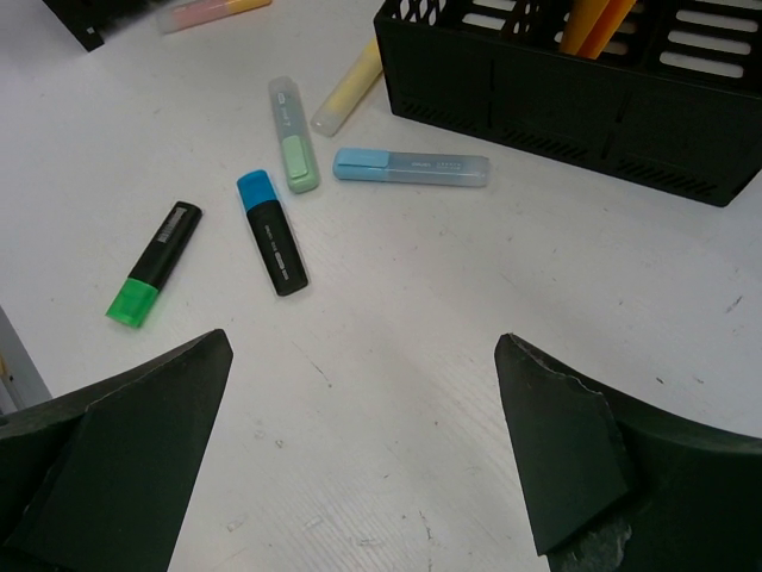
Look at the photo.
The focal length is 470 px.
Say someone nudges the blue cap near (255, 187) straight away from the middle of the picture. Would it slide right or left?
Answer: Left.
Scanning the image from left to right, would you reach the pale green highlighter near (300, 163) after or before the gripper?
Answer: Before.
